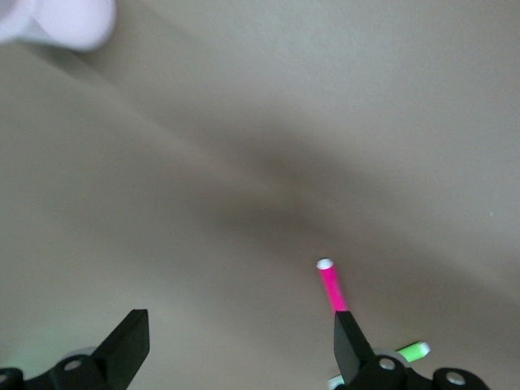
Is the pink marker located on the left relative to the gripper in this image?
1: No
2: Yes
1: No
